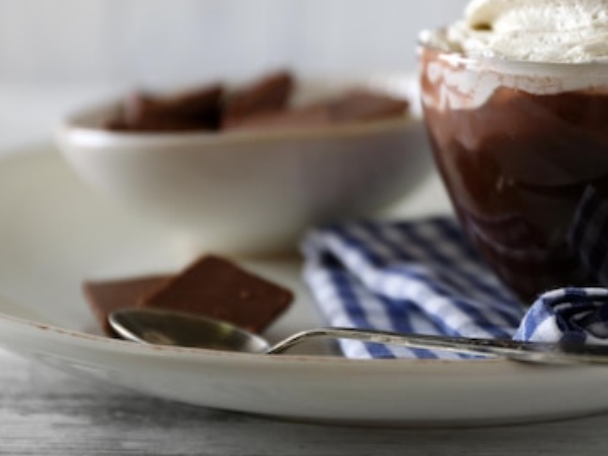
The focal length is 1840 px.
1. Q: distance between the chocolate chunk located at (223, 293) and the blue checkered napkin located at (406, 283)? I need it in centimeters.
4.4
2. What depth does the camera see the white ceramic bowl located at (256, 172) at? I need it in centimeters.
50.8
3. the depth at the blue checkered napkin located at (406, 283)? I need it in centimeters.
44.9
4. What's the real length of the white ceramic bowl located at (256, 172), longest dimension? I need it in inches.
3.8
